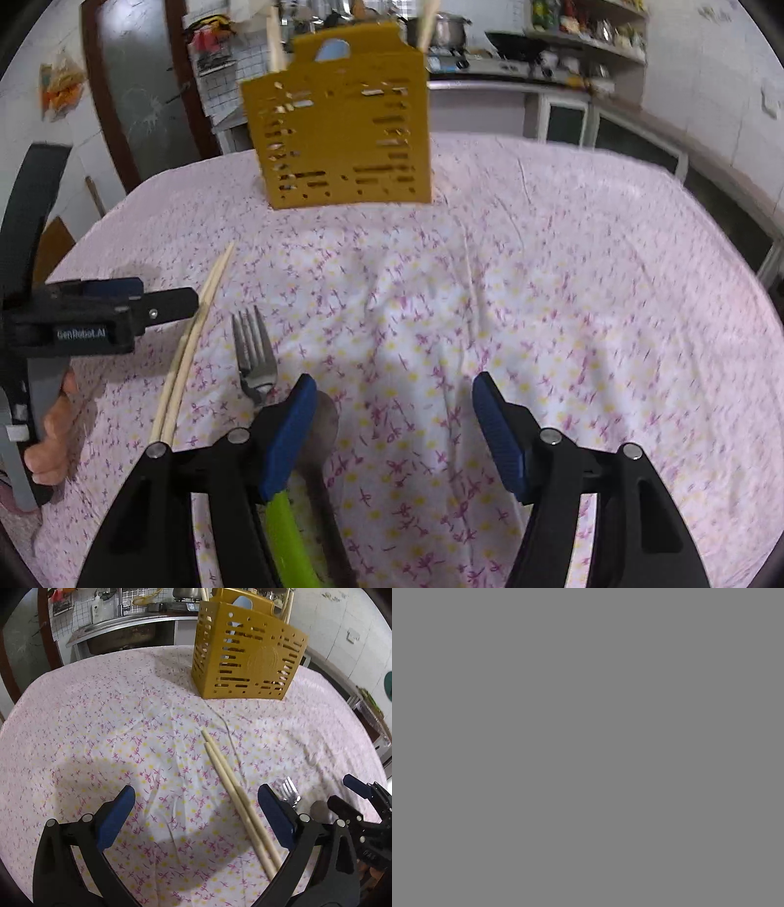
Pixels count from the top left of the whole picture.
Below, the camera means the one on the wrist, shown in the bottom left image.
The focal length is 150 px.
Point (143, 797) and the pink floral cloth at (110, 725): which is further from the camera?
the pink floral cloth at (110, 725)

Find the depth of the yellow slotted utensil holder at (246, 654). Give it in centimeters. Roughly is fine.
roughly 15 centimeters

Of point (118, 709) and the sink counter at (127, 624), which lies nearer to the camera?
point (118, 709)

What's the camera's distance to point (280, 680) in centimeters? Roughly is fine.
roughly 19 centimeters

